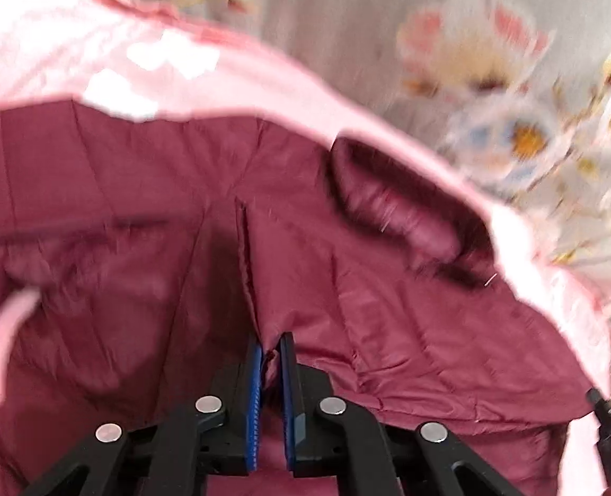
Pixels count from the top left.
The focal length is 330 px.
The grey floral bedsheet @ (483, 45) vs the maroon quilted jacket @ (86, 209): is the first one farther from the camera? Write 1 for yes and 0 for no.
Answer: 1
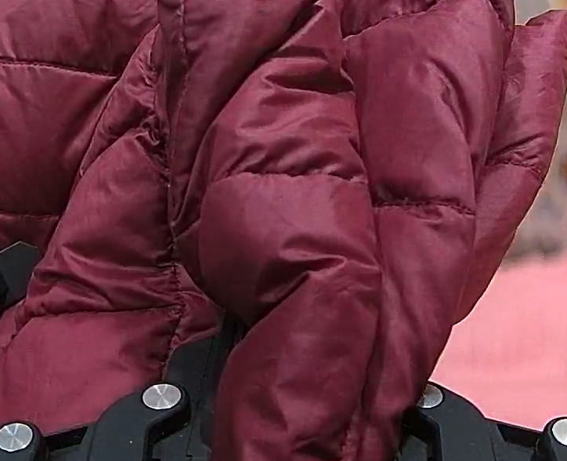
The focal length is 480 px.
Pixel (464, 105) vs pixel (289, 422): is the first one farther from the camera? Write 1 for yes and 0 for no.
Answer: 1
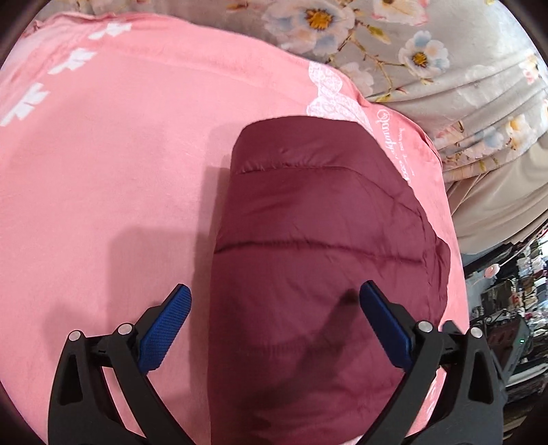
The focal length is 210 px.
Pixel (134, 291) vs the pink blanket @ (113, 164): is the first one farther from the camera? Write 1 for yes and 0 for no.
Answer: 0
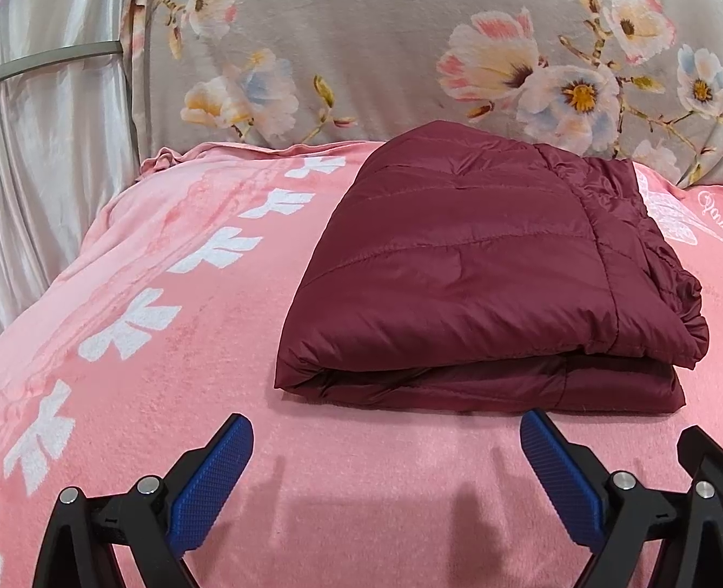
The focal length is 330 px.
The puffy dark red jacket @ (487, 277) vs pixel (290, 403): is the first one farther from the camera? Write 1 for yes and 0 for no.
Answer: 0
